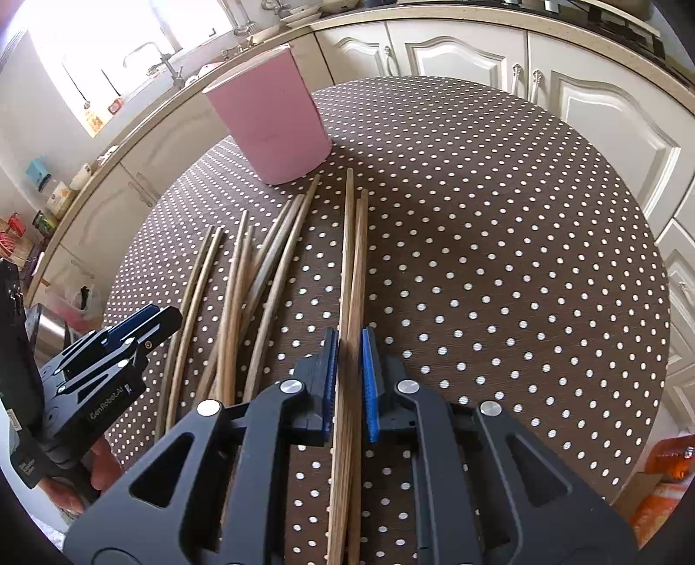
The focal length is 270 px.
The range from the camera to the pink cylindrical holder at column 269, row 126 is 18.5 cm.
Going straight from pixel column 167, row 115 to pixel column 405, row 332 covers 99.5 cm.
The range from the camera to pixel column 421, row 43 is 50.0 cm.
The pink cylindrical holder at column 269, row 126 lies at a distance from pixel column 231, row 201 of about 9.3 cm.
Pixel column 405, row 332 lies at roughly 13.1 cm from the camera.
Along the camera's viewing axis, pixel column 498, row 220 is 14.7 cm out.
